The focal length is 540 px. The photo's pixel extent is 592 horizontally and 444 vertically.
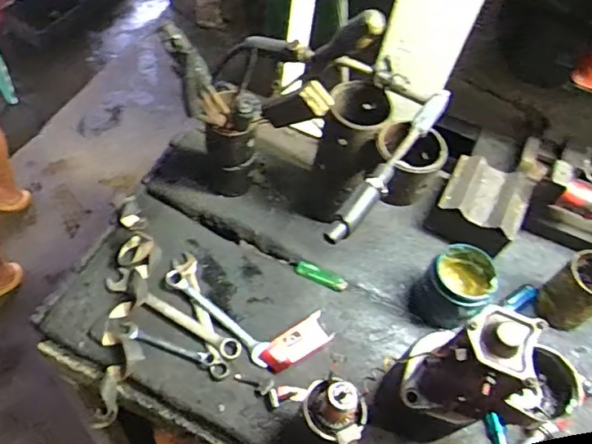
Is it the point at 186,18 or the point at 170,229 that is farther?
the point at 186,18

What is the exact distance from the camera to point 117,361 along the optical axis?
0.751m

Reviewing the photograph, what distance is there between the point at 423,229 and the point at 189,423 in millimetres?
493

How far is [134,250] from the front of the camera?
2.753 feet

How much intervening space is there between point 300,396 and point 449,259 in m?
0.303

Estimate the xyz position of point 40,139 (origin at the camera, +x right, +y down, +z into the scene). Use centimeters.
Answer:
(-103.0, -33.1, 211.6)

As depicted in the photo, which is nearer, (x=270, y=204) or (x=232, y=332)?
(x=232, y=332)

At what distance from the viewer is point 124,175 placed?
2.117 metres

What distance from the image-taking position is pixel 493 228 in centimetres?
85.9

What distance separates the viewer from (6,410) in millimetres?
1565

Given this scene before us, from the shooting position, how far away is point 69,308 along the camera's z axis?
777 millimetres

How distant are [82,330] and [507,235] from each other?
65.7cm

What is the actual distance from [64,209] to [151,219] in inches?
48.99

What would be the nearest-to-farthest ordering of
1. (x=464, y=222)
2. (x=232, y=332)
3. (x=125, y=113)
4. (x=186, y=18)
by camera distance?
(x=232, y=332)
(x=464, y=222)
(x=125, y=113)
(x=186, y=18)

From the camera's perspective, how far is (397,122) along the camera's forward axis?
0.751 metres

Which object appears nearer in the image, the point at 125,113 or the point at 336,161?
the point at 336,161

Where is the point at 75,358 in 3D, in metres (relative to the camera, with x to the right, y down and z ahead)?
(-0.318, 0.197, 0.760)

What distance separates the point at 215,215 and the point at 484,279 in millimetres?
434

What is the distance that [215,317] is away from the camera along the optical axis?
2.661ft

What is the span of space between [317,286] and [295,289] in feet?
0.114

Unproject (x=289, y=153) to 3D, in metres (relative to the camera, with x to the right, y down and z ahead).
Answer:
(-0.013, -0.129, 1.012)

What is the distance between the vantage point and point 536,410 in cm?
61.4

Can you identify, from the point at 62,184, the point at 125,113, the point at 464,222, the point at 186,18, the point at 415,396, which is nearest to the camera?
the point at 415,396
